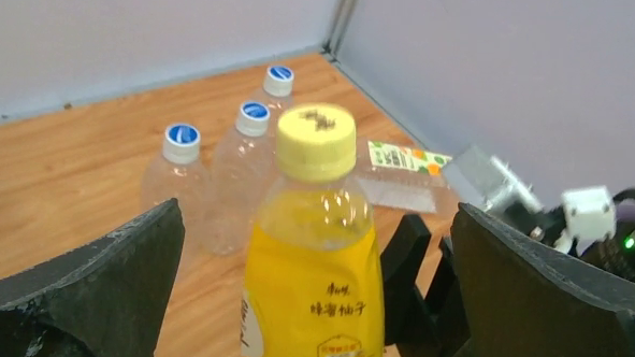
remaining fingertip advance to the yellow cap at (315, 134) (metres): 0.03
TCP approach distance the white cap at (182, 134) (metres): 0.19
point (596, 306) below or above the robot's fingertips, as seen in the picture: below
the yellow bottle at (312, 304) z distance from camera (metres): 0.19
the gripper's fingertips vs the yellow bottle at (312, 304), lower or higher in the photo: higher
